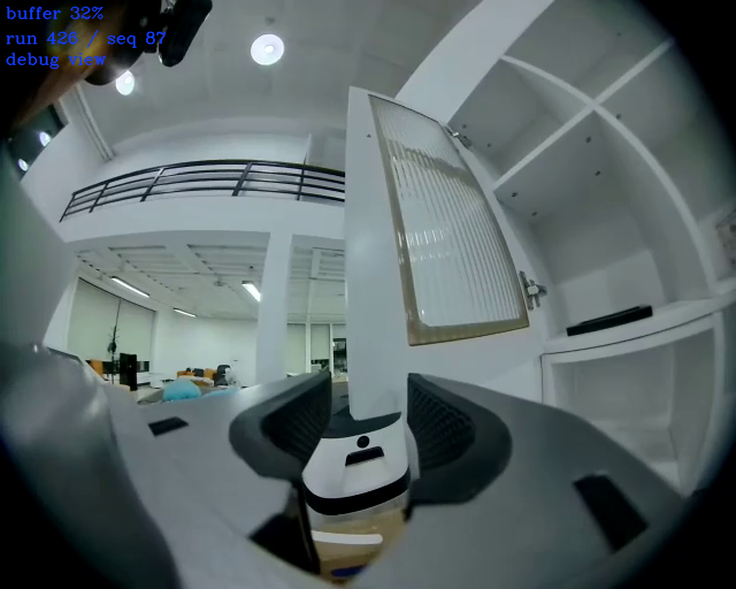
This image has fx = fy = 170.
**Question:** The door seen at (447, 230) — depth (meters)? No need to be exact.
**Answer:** 0.19

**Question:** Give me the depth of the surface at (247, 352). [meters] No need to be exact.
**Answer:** 3.97

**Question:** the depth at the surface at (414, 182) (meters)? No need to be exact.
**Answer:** 0.20

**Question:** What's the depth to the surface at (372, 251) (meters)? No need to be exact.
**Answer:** 0.14

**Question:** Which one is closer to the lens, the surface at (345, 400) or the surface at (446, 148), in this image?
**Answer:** surface at (446, 148)

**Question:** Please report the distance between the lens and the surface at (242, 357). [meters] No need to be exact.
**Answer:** 3.88

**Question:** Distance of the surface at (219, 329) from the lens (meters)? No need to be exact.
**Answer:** 3.83

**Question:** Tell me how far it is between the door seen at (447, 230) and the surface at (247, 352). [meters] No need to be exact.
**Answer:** 5.33

